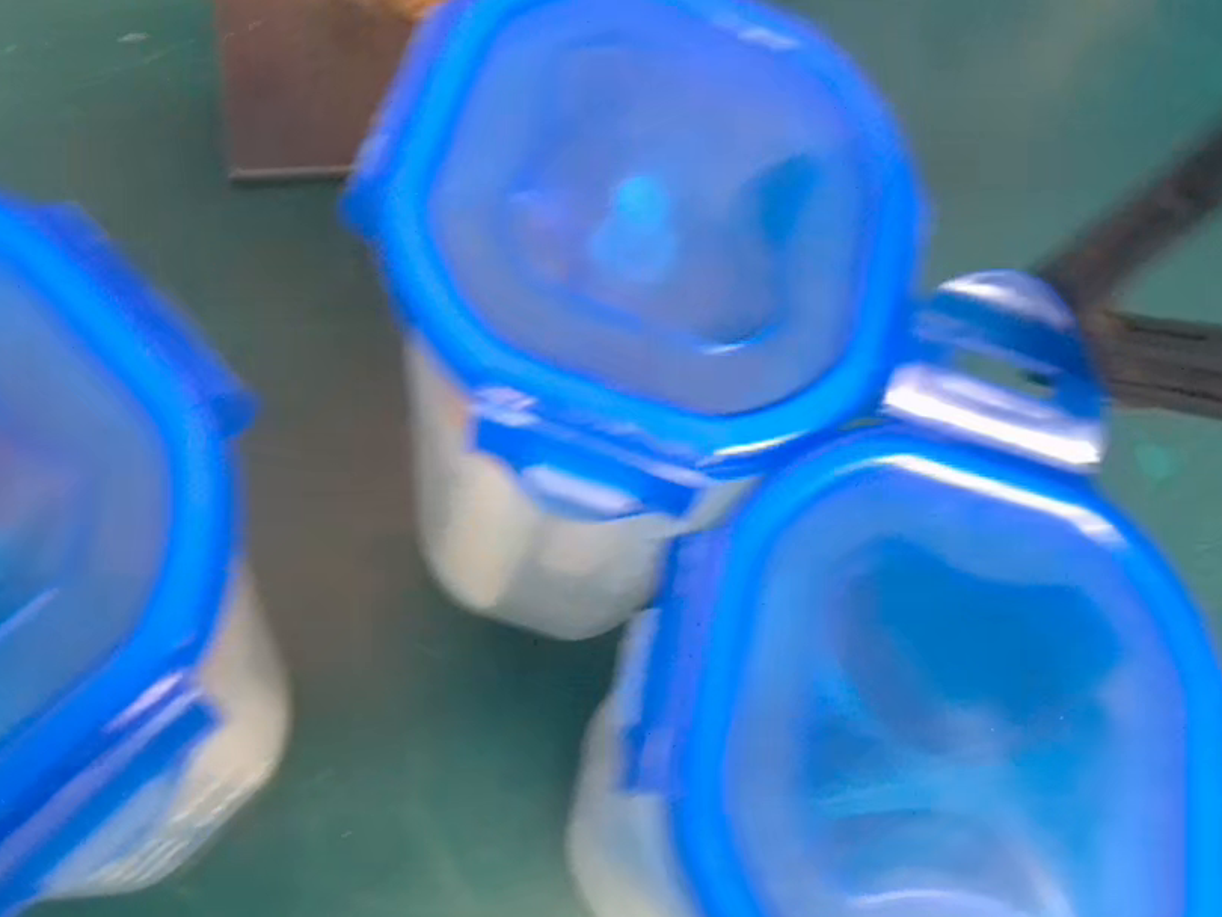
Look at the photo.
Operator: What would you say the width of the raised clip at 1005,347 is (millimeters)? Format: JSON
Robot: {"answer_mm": 29}
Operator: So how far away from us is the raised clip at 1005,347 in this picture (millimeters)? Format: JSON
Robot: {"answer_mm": 153}
